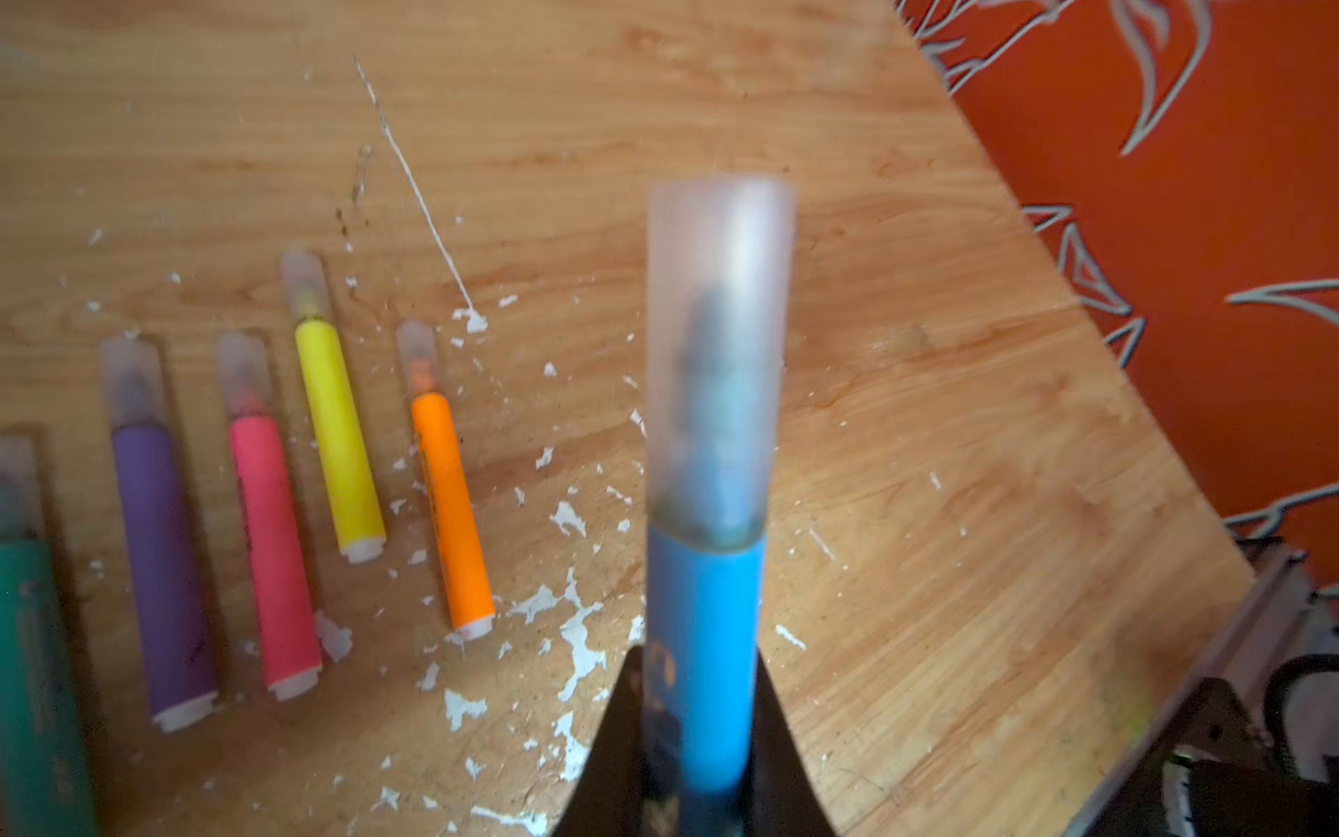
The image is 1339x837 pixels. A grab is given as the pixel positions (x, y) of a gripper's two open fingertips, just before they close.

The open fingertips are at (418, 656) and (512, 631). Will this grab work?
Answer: No

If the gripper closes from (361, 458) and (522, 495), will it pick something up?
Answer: No

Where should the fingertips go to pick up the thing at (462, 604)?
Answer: [[409, 517], [493, 511]]

